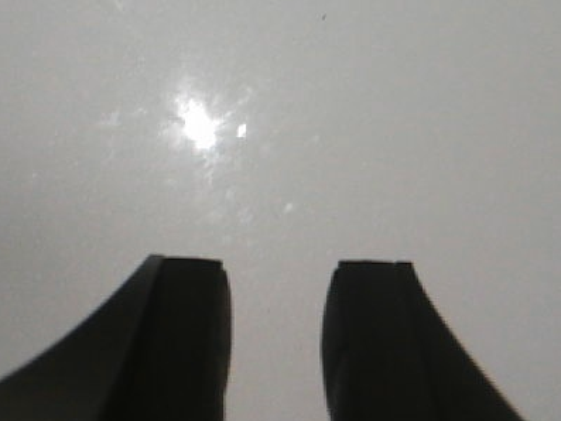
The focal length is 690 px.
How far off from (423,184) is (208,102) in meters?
0.142

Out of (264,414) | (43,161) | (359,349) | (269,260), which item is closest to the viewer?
(359,349)

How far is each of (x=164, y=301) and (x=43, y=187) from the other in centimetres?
34.5

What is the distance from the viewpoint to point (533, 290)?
1.267ft

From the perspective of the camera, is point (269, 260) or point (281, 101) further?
point (281, 101)

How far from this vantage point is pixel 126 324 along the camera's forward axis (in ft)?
0.305

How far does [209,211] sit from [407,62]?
15.6cm

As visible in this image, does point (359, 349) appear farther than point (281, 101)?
No

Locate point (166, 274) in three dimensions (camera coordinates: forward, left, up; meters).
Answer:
(0.108, 0.018, -0.010)

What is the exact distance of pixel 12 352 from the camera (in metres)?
0.393

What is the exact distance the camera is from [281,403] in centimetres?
37.6

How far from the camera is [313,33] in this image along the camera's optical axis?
444mm

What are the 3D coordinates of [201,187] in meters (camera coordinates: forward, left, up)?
(0.416, 0.047, 0.014)

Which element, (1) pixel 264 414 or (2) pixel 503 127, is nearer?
(1) pixel 264 414

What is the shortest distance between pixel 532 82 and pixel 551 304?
13.6cm

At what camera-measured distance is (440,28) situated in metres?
0.440

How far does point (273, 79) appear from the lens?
1.427ft

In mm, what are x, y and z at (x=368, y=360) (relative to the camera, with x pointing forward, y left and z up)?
(90, -11, -19)

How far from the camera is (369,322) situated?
9.8 cm

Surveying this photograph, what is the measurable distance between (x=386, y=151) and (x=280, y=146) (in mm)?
64

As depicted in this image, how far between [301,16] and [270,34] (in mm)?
25

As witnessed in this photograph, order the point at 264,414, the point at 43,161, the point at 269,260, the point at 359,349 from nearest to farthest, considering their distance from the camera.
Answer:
the point at 359,349 < the point at 264,414 < the point at 269,260 < the point at 43,161

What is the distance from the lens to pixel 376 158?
41.5cm
